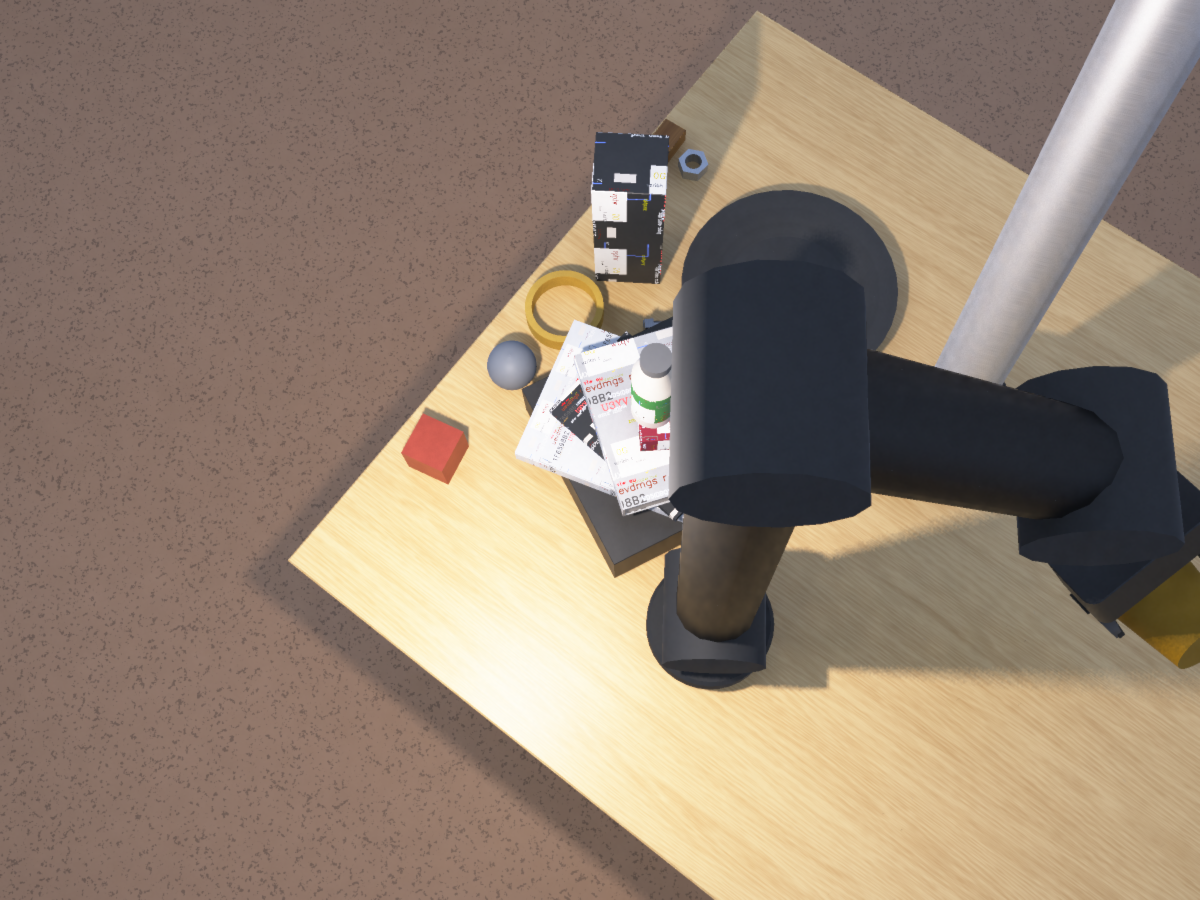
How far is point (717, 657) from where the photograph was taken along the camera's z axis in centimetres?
114.2

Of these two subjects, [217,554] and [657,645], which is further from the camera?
[217,554]

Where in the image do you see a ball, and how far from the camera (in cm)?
[511,365], 133.7 cm

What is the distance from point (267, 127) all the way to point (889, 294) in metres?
1.522

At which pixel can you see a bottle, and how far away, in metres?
(652, 386), 1.105 metres

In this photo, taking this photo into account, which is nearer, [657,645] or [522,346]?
[657,645]

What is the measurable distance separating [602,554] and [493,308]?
1069 mm

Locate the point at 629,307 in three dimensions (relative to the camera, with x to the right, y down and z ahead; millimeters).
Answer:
(35, -169, 1416)

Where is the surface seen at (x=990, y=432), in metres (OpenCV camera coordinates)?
(0.223, -0.010, 0.682)

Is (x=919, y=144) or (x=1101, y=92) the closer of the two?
(x=1101, y=92)

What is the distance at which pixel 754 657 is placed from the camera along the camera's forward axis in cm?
115.7

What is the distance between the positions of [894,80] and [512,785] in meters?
1.572

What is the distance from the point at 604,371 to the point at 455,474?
0.224 metres

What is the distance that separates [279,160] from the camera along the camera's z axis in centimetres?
240.2

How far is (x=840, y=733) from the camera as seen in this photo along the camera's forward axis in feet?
4.131

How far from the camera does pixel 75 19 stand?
99.08 inches

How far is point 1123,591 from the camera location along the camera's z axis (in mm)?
917

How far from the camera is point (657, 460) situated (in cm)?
122.7

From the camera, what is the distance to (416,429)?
4.328ft
